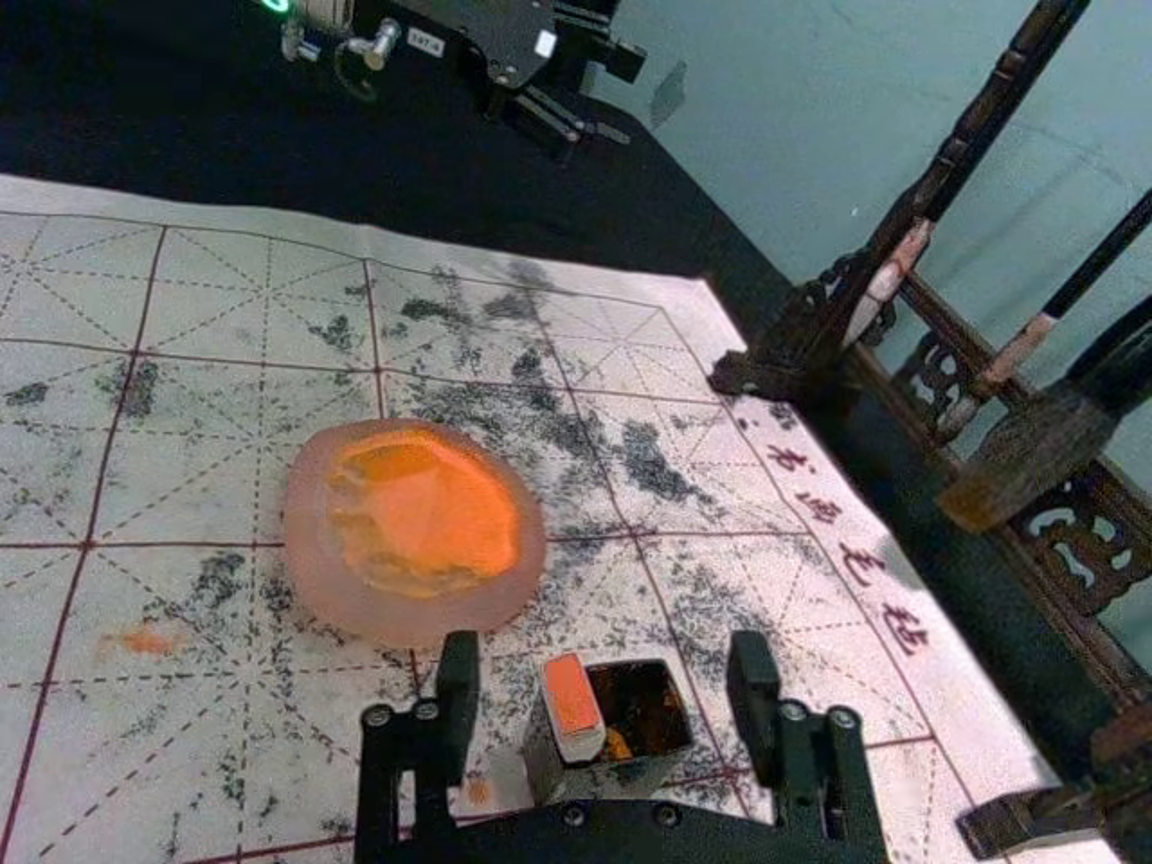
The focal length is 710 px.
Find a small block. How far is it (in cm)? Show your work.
Position in the image: (573, 704)
Opposite edges: (557, 655), (588, 761)
Apparent size = sqrt((588 - 557)^2 + (761 - 655)^2) = 110 px
Actual size: about 2.6 cm
Depth = focal length * actual size / apparent size = 710 * 2.6 / 110 = 16.8 cm
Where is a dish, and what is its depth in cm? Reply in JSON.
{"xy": [315, 567], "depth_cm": 23.1}
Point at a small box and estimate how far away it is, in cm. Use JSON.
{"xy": [621, 780], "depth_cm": 19.1}
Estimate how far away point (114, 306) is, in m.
0.306
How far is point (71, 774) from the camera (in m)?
0.177
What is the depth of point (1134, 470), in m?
0.362
